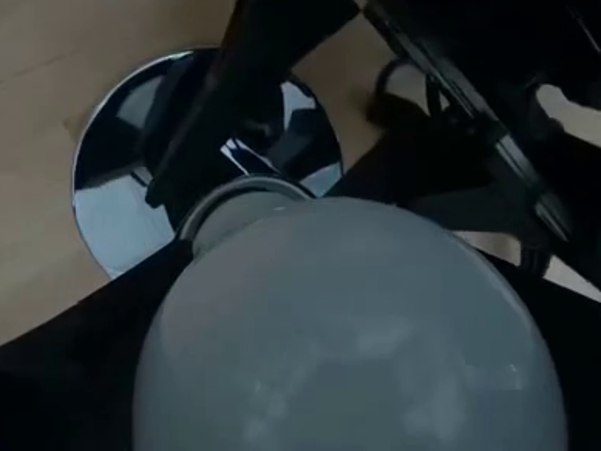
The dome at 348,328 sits 5.1 cm from the gripper's fingertips.
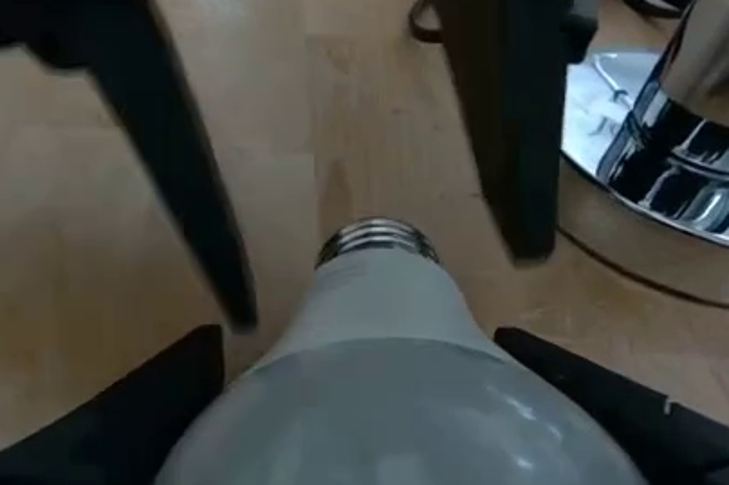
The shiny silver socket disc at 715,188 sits 11.0 cm from the gripper's fingertips.
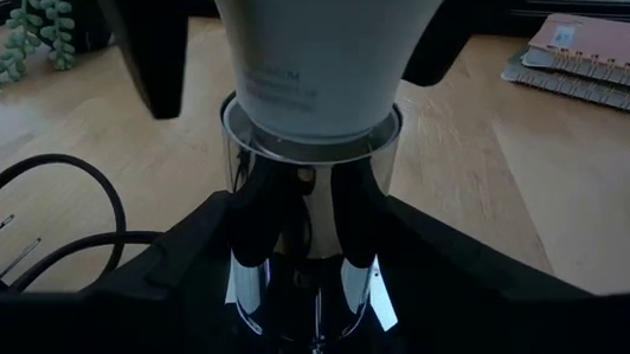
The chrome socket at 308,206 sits 2.6 cm from the gripper's fingertips.
